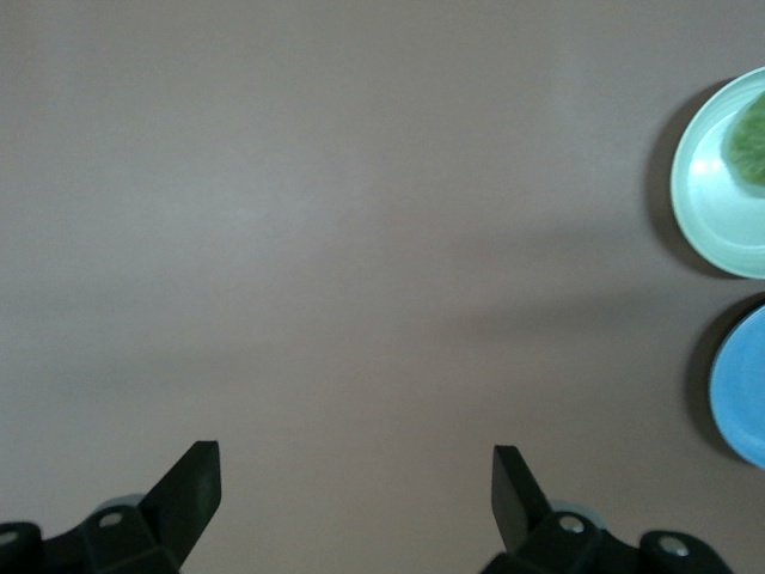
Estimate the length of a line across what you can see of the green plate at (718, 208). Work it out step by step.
Physical span ~ 16.3 cm
Opposite edges: (717, 92), (717, 266)
Span in the image = 266 - 92 = 174 px
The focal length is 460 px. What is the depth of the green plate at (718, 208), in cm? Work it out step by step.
Distance = focal length * physical span / span in the image = 460 * 16.3 / 174 = 43.1 cm
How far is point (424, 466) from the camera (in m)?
0.517
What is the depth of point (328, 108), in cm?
46.9
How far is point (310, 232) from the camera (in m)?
0.488
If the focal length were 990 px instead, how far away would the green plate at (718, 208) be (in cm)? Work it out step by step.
Distance = focal length * physical span / span in the image = 990 * 16.3 / 174 = 92.7 cm
